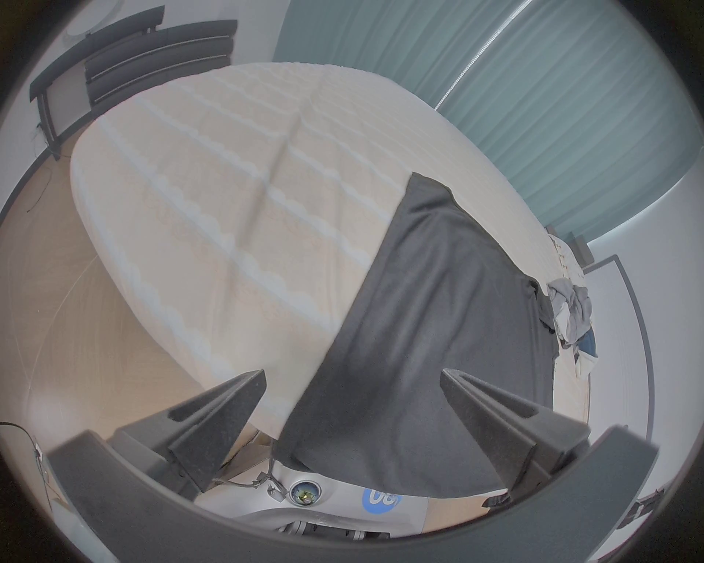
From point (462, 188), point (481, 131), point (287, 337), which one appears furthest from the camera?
point (481, 131)

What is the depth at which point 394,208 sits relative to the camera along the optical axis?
240mm

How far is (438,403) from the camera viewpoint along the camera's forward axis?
159 millimetres

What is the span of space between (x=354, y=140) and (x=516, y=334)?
0.43 meters

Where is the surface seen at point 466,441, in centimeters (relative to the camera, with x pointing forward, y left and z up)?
(15.5, -13.1, -18.4)

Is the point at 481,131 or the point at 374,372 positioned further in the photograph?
the point at 481,131

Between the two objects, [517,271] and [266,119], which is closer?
[266,119]

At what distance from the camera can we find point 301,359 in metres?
0.13

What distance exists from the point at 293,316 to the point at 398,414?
0.12 metres

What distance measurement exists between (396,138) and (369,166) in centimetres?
17.7

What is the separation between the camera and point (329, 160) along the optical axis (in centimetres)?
22.4

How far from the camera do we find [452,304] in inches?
8.25

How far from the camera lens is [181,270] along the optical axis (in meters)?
0.12

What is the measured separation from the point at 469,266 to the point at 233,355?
30.2 centimetres

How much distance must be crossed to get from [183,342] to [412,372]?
0.19 meters

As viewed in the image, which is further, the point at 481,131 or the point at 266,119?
the point at 481,131

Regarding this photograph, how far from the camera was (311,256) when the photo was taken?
0.547 ft

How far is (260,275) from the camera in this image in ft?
0.47

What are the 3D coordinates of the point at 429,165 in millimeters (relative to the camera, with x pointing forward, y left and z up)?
(350, -165, 246)

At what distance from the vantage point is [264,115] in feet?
0.69

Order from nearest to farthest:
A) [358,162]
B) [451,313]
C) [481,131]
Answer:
[451,313] → [358,162] → [481,131]

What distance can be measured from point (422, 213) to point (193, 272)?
0.27 m

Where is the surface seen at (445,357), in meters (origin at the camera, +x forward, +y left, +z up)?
(0.180, -0.099, -0.081)
